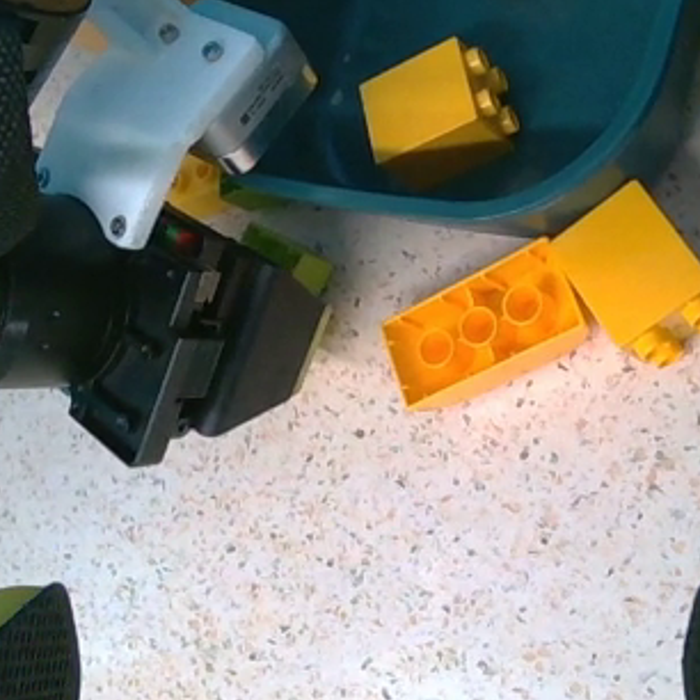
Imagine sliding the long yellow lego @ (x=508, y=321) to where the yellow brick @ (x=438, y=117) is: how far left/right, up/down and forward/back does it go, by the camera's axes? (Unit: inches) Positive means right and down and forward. [-0.8, -2.6, 0.4]
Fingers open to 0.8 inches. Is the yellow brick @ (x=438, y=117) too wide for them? yes
